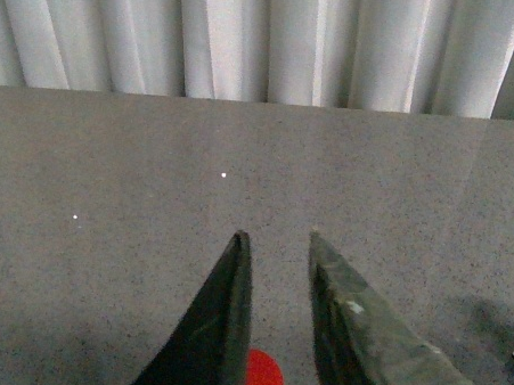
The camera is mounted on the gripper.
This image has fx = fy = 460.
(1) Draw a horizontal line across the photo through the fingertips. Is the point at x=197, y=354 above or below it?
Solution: In the photo, the point at x=197, y=354 is below the fingertips.
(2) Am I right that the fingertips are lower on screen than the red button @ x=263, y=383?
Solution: No.
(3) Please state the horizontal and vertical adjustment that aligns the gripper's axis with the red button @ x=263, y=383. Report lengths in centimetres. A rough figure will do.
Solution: Go 1 centimetre right and 16 centimetres down.
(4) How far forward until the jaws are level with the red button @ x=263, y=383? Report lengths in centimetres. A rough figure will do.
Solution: Estimated 7 centimetres.
